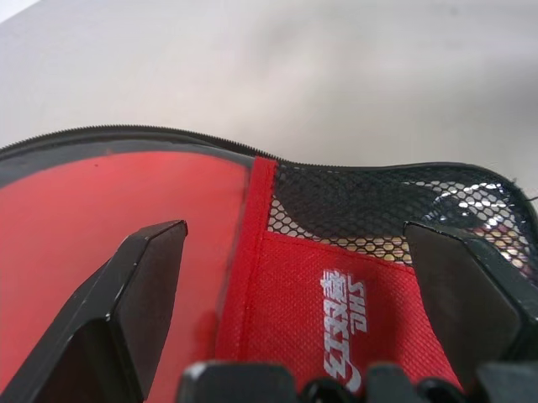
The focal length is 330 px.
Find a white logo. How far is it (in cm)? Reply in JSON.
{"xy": [345, 295], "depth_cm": 10.5}
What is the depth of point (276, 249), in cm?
11.6
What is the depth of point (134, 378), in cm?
6.6
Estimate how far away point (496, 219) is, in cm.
11.8
